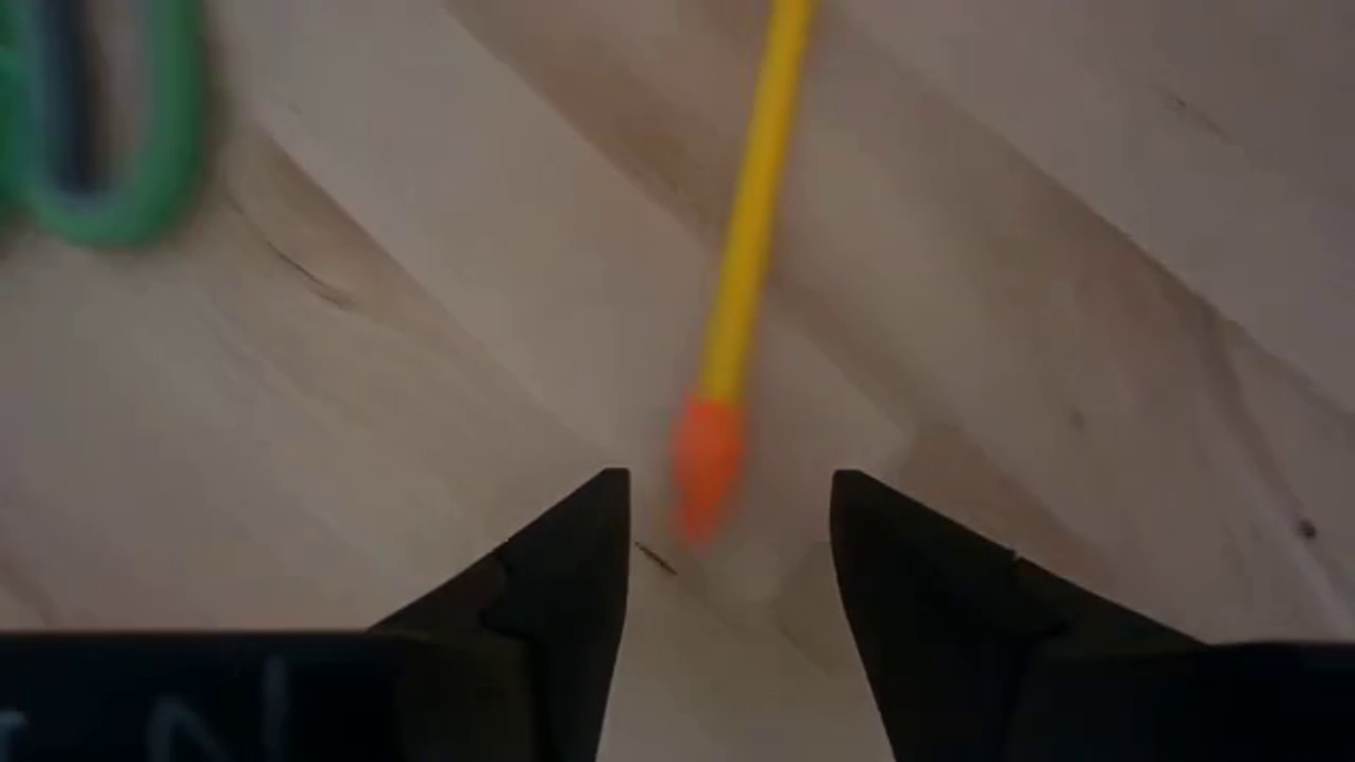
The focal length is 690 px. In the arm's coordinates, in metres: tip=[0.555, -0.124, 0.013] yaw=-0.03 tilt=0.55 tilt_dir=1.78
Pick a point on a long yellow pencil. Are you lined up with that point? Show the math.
Long yellow pencil: at (708, 458)
Going straight down, the gripper lands at: (748, 507)
Offset right in the image ≈ -0.007 m
Offset up in the image ≈ 0.009 m
Image right, in the arm's axes = (cos(yaw), sin(yaw)) = (cos(-0.03), sin(-0.03)) = (1.000, -0.030)
Image up, in the arm's axes = (-sin(yaw), cos(yaw)) = (0.030, 1.000)
Move = offset right · image right + offset up · image up = -0.007 · (1.000, -0.030) + 0.009 · (0.030, 1.000) = (-0.007, 0.009) m
Goal = tip + move = (0.555, -0.124) + (-0.007, 0.009) = (0.548, -0.115) m
Distance to move = √((-0.007)² + 0.009²) = 0.011 m
Lined up (within 0.02 m)? 0.011 < 0.02, so yes
